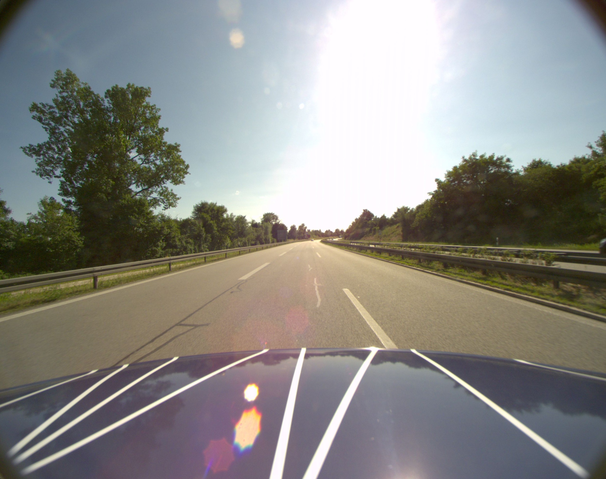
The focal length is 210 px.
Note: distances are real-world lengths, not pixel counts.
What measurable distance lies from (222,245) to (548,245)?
189ft

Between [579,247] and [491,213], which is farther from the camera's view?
[491,213]

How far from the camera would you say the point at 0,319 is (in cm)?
505

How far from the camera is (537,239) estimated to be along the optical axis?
22314 mm

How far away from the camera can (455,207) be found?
1481 inches

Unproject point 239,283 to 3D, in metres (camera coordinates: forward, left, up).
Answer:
(8.27, 2.49, -1.61)

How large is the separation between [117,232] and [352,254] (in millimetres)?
38773

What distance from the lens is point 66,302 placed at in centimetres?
624

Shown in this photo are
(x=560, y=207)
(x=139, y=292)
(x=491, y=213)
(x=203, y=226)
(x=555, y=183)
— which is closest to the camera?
(x=139, y=292)

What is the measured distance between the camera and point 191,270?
40.3ft

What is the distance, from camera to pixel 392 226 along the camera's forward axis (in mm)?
70948

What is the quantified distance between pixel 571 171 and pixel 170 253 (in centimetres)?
5653

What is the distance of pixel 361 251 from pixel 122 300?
64.3 feet

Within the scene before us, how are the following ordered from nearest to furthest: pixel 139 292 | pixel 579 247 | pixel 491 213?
1. pixel 139 292
2. pixel 579 247
3. pixel 491 213

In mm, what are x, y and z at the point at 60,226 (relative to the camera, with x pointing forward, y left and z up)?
(23405, 26779, 1646)

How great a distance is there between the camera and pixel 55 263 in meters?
22.8

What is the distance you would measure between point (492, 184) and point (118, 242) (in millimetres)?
55696

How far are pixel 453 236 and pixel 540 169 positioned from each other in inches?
539

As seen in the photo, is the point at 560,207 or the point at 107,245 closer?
the point at 560,207

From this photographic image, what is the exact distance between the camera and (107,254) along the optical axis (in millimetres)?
27596

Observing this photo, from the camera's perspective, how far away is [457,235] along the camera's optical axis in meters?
35.7

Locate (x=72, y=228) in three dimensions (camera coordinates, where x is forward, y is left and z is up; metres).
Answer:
(24.60, 26.79, 1.50)

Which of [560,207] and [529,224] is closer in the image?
[560,207]
